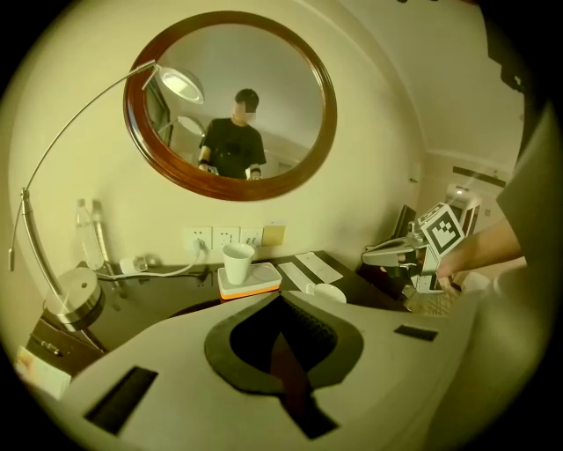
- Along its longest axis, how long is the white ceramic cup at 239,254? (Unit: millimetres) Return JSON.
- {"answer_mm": 116}
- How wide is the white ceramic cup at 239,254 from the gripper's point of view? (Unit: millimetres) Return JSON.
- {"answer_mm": 64}
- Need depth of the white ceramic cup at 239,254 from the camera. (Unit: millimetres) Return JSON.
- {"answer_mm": 369}
